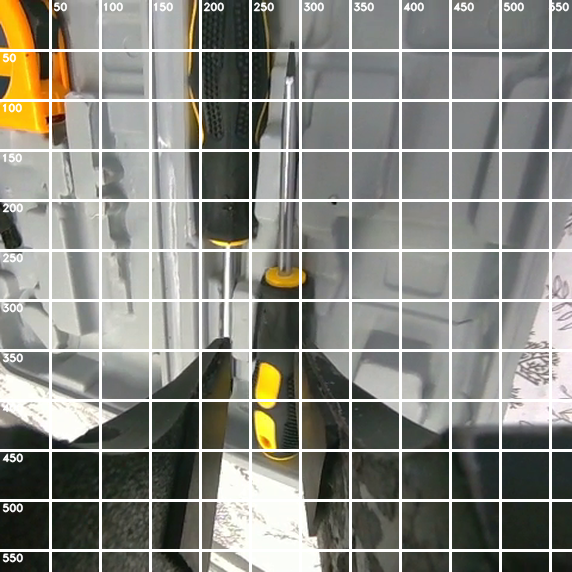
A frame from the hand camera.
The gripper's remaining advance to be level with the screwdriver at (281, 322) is 0.7 in.
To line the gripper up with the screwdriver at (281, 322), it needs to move 0.3 in to the right.
